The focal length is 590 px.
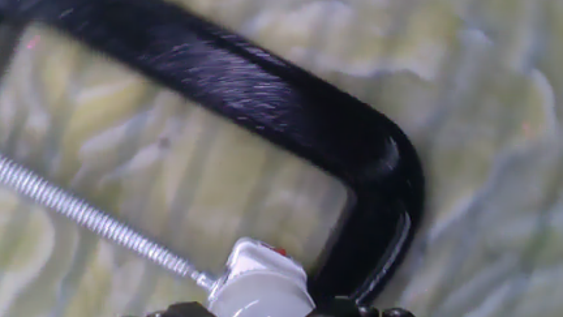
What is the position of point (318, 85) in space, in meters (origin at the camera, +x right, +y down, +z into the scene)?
(0.021, -0.040, 0.325)

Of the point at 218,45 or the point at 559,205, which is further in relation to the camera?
the point at 559,205

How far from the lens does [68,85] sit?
12.94 inches

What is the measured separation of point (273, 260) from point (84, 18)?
164 millimetres

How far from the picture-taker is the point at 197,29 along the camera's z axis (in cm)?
31.9

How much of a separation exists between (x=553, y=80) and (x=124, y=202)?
0.847ft

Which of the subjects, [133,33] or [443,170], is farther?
[443,170]

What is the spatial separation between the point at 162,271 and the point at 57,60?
132 mm

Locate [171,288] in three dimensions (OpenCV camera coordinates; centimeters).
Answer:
(-6.3, 7.4, 33.6)

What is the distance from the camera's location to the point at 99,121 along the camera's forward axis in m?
0.330

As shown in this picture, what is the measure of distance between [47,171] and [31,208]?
2.2 centimetres

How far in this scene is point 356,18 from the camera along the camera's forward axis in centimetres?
33.9

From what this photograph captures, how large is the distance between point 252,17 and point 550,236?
0.708ft

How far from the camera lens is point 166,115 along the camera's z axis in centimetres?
33.3

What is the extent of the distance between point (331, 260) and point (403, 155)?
7.0cm

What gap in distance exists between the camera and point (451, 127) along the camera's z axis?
1.128 ft

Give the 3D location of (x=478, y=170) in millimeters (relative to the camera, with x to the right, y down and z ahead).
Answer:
(115, 7, 346)

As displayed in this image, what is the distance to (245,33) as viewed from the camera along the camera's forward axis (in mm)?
335

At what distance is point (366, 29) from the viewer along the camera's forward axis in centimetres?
33.9

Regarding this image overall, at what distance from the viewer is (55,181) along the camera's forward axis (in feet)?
1.083

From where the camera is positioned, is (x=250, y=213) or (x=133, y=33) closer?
(x=133, y=33)
